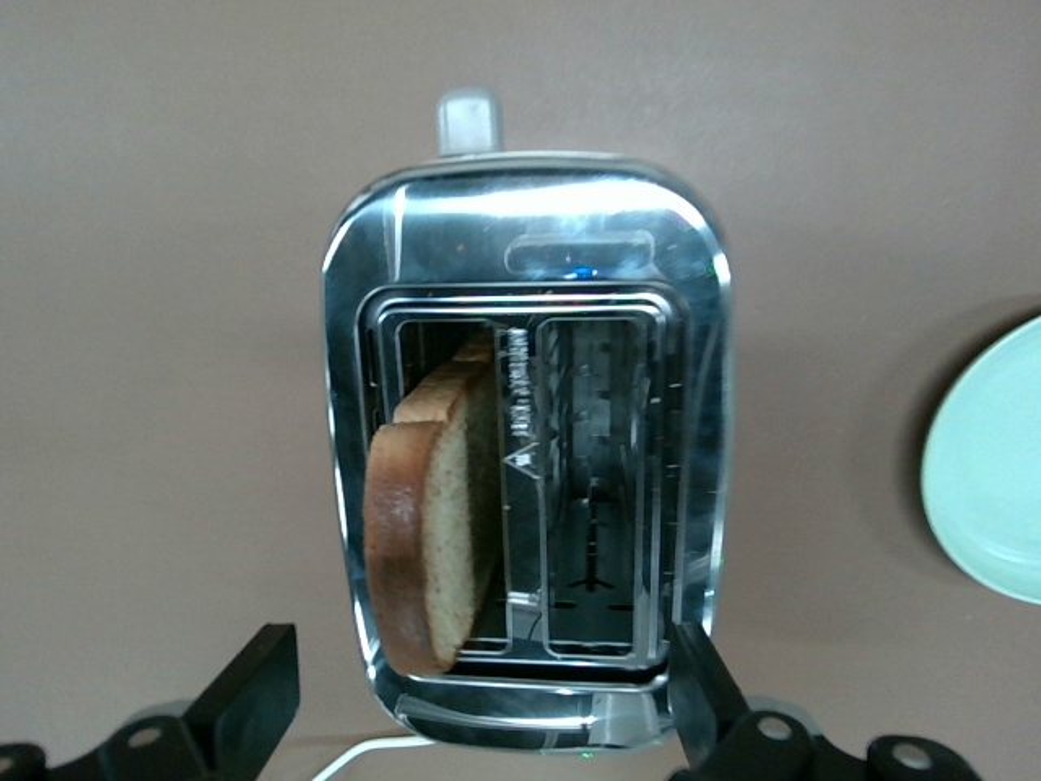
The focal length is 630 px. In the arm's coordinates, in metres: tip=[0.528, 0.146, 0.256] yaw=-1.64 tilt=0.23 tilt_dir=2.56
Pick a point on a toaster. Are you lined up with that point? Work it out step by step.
Toaster: at (583, 259)
Spot straight below the gripper: (523, 498)
Error right in the image ≈ 0.023 m
Error up in the image ≈ 0.090 m
Image right, in the arm's axes = (cos(yaw), sin(yaw)) = (cos(-1.64), sin(-1.64)) = (-0.069, -0.998)
Image up, in the arm's axes = (-sin(yaw), cos(yaw)) = (0.998, -0.069)
Move = error right × image right + error up × image up = 0.023 × (-0.069, -0.998) + 0.090 × (0.998, -0.069) = (0.088, -0.029) m
Goal = tip + move = (0.528, 0.146) + (0.088, -0.029) = (0.616, 0.117) m
Distance to move = √(0.088² + (-0.029)²) = 0.093 m
Lined up (within 0.02 m)? 0.093 ≥ 0.02, so no
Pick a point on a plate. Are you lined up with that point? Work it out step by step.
Plate: at (981, 462)
Spot straight below the gripper: (523, 498)
Error right in the image ≈ 0.269 m
Error up in the image ≈ -0.051 m (measured parallel to the ground, though from here the point appears above the landing spot)
Image right, in the arm's axes = (cos(yaw), sin(yaw)) = (cos(-1.64), sin(-1.64)) = (-0.069, -0.998)
Image up, in the arm's axes = (-sin(yaw), cos(yaw)) = (0.998, -0.069)
Move = error right × image right + error up × image up = 0.269 × (-0.069, -0.998) + (-0.051) × (0.998, -0.069) = (-0.069, -0.265) m
Goal = tip + move = (0.528, 0.146) + (-0.069, -0.265) = (0.459, -0.119) m
Distance to move = √((-0.069)² + (-0.265)²) = 0.274 m
Lined up (within 0.02 m)? 0.274 ≥ 0.02, so no
